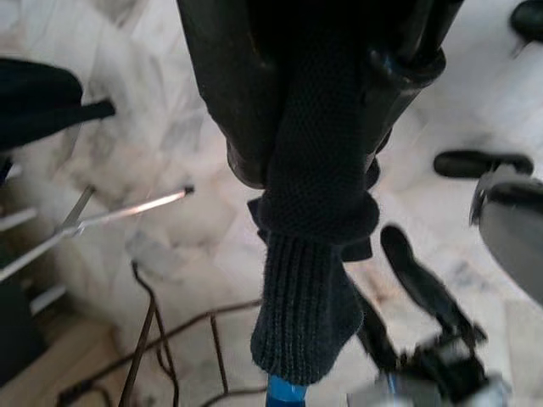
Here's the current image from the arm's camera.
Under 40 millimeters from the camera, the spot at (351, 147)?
nope
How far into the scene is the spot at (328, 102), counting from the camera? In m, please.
0.057 meters
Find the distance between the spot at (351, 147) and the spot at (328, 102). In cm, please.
0.9 centimeters
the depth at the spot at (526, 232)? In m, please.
0.277 meters
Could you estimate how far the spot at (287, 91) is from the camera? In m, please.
0.061 meters
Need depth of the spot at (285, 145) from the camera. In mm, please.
61 millimeters
